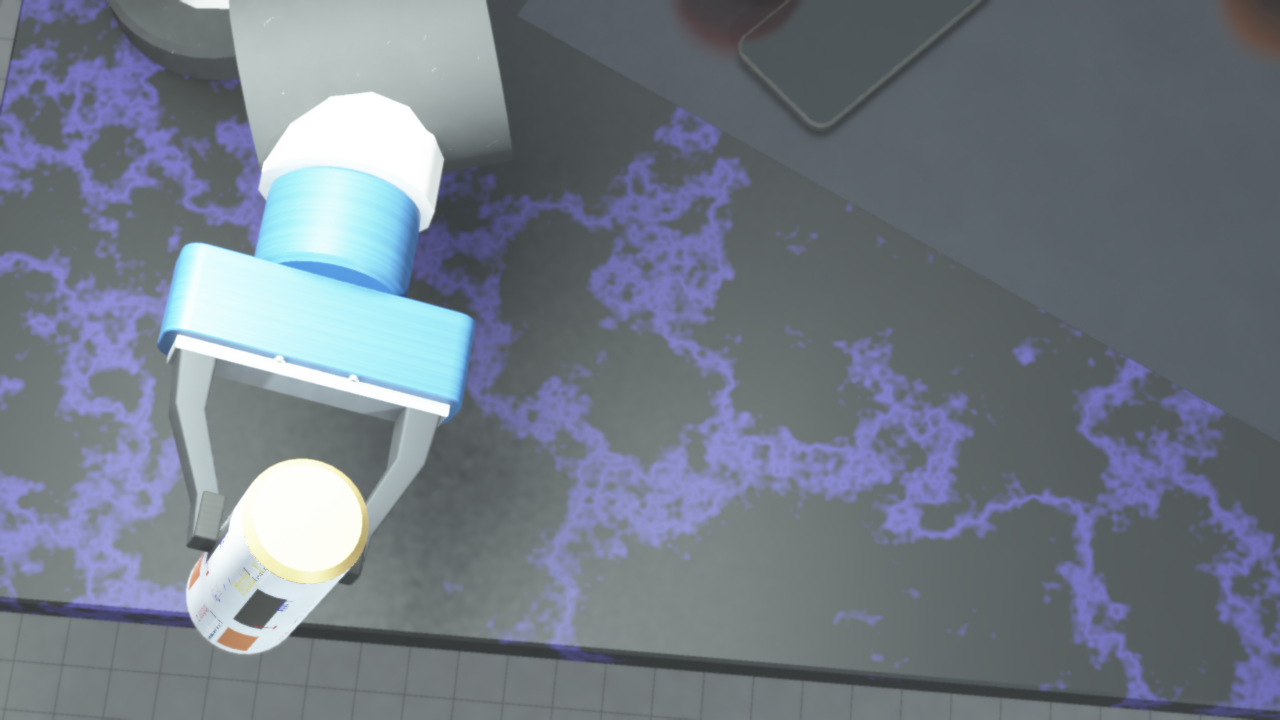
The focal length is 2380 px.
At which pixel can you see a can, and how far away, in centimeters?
(277, 556), 96.4 centimeters

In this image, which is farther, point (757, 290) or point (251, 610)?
point (757, 290)

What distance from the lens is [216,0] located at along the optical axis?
1.346 metres

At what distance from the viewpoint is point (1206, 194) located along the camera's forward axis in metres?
1.348

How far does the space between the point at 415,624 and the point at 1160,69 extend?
20.98 inches

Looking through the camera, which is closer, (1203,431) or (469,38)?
(469,38)

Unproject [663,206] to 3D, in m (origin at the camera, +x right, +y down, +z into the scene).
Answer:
(0.013, -0.087, 1.348)

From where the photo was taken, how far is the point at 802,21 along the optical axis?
137.9 centimetres

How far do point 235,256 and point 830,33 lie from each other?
455 mm

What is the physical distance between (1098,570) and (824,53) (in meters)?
0.336

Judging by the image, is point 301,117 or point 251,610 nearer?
point 251,610

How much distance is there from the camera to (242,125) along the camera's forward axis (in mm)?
1367

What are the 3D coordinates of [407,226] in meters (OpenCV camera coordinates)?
(-0.106, -0.061, 1.083)

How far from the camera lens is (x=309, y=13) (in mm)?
1084

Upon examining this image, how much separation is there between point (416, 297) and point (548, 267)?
0.248 feet

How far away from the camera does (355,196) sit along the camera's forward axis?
1.067 metres

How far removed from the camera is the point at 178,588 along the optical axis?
1272mm

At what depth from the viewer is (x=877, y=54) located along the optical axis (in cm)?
137.1
